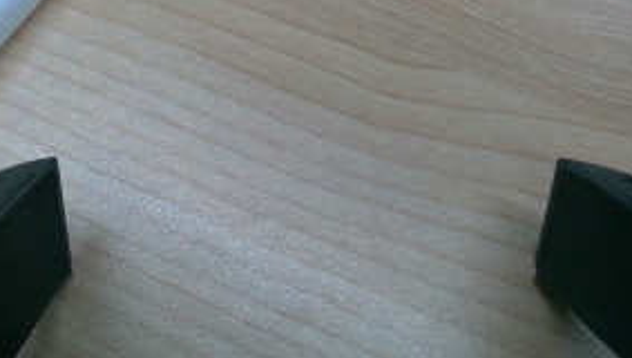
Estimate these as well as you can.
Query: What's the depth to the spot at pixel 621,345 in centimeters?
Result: Close to 7.5 centimetres.
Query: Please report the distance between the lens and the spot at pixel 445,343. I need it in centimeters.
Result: Depth: 9.5 centimetres.
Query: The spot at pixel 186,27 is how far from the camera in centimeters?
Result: It's 11.7 centimetres away.
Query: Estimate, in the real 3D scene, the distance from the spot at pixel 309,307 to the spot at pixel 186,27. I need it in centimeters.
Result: Looks like 7.3 centimetres.
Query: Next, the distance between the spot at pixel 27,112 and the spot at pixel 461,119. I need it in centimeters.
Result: 9.9 centimetres or so.
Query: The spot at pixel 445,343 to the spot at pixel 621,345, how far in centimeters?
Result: Straight line: 2.8 centimetres.
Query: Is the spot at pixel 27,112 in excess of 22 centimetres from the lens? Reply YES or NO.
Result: NO
